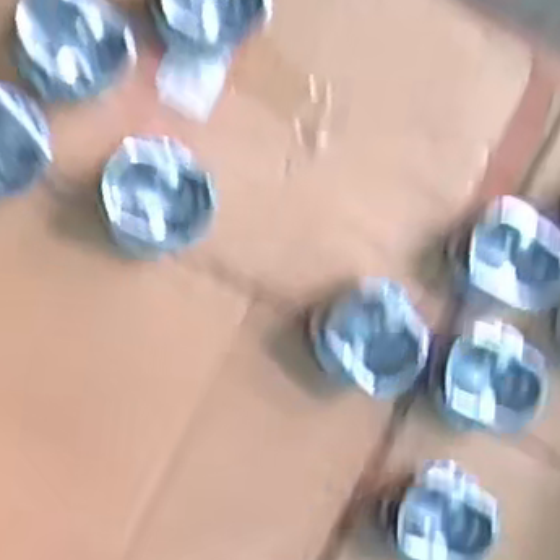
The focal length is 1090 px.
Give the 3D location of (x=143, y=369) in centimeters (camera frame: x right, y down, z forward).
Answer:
(-9.9, 6.5, 78.4)

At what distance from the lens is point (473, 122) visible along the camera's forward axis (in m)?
0.834

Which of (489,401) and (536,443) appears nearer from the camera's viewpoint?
(489,401)

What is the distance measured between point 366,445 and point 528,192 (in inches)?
9.00

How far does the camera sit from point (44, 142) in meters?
0.735

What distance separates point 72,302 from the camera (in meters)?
0.775

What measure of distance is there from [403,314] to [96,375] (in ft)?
0.735

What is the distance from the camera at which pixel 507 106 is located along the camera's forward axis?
83.6 centimetres

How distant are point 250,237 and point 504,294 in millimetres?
188

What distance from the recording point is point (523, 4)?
1041mm

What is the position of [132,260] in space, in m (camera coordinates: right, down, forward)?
(-0.107, -0.014, 0.781)

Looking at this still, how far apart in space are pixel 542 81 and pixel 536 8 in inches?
9.18

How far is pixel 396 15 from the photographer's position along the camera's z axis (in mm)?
815

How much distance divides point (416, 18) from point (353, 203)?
14.5 cm

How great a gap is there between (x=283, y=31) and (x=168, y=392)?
10.79 inches

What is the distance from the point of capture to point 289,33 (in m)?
0.792

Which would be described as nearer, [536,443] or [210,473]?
[210,473]

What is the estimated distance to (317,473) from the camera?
80.7 centimetres

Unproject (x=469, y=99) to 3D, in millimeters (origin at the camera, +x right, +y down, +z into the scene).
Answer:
(143, -136, 834)

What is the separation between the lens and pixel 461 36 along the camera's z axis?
82.9 cm

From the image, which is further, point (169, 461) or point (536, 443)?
point (536, 443)
